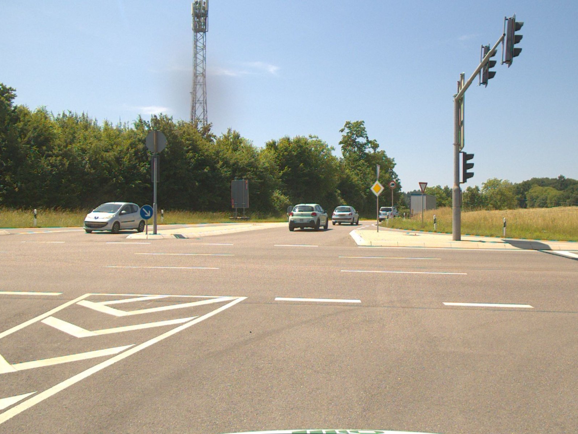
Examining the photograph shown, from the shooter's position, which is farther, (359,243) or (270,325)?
(359,243)

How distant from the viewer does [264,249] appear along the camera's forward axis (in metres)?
19.8

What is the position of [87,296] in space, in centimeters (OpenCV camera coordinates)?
(-347, 131, 1019)

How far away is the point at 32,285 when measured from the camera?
1138 centimetres

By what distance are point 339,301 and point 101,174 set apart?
48075mm

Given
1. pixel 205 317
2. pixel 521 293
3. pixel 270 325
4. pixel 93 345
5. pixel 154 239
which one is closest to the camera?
pixel 93 345

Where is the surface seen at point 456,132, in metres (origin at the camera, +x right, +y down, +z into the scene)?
(6.68, -3.21, 23.06)

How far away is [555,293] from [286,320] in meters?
5.93

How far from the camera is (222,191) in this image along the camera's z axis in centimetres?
6491

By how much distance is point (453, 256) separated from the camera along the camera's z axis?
18204 mm

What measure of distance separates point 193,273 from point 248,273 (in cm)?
127

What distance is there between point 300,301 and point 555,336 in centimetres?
408

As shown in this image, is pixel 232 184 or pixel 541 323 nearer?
pixel 541 323

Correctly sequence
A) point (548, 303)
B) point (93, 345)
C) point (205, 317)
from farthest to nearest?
point (548, 303) → point (205, 317) → point (93, 345)

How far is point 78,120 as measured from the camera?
62.4 metres

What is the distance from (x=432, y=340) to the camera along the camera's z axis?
7.09m

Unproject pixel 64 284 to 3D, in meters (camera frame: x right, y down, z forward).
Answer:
(-4.41, 1.27, 11.64)

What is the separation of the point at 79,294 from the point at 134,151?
48.1 metres

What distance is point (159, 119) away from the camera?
191ft

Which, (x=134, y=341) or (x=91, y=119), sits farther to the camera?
(x=91, y=119)

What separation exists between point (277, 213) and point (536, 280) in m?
63.3

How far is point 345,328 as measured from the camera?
7.79 meters

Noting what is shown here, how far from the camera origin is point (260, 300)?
9.91 metres
